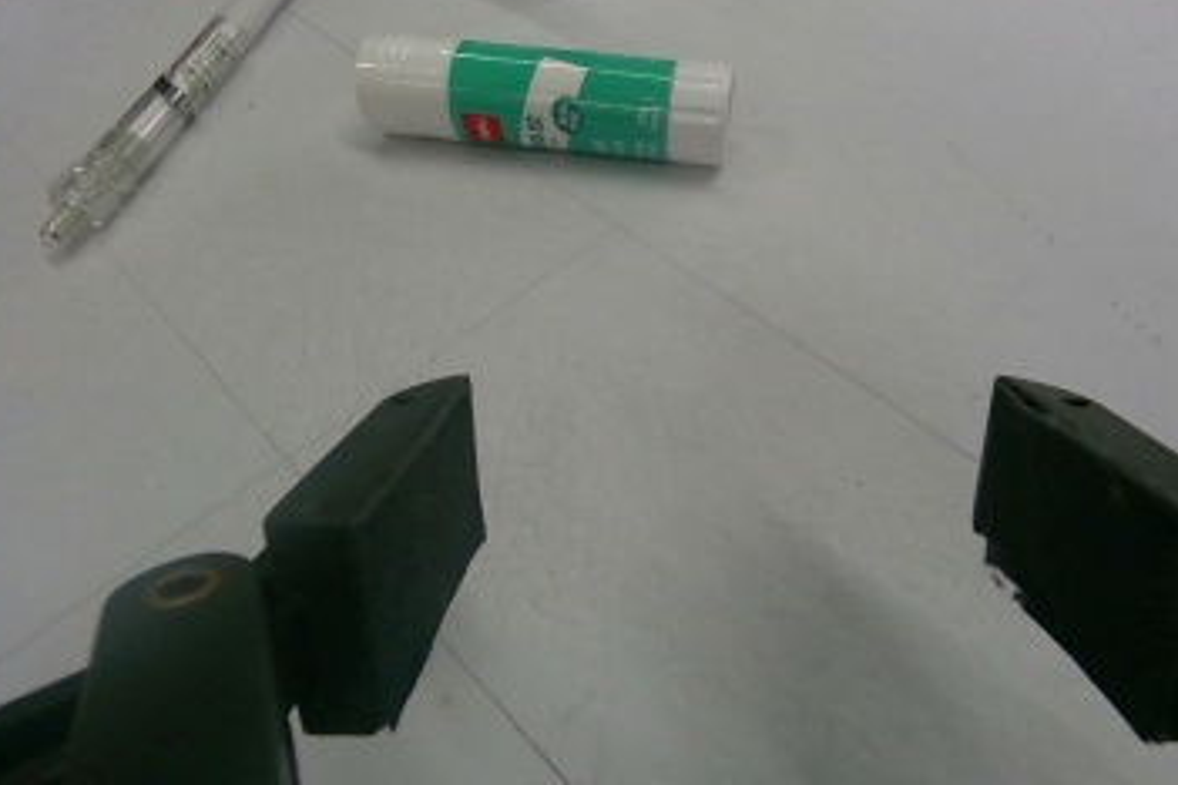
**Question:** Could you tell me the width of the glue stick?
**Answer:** 2.4 centimetres or so.

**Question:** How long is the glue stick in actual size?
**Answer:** Probably 9.5 centimetres.

